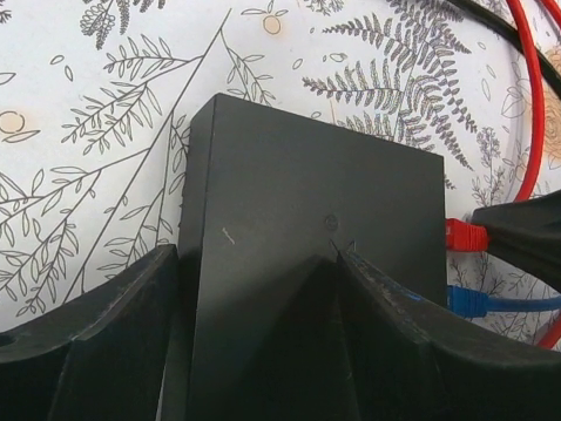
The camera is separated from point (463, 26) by 250 mm.
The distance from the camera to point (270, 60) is 185 mm.
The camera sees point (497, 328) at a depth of 225 mm.
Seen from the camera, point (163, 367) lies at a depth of 135 mm.
